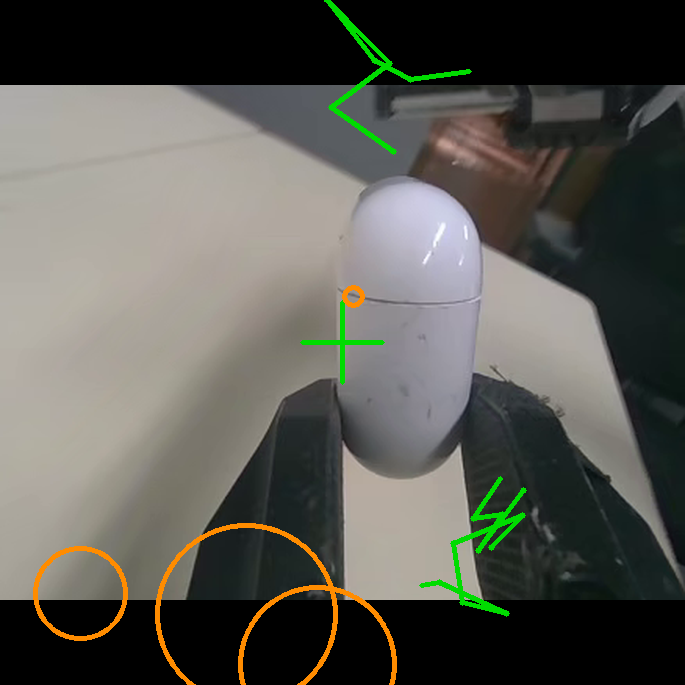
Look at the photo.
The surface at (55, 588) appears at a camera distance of 161 millimeters.
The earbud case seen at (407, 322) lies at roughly 80 millimeters from the camera.
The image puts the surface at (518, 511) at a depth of 67 millimeters.
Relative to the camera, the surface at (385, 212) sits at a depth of 82 millimeters.
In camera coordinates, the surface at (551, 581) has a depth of 60 millimeters.
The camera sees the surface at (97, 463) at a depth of 200 millimeters.
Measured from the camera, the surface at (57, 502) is 182 millimeters away.
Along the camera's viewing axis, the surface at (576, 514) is 64 millimeters out.
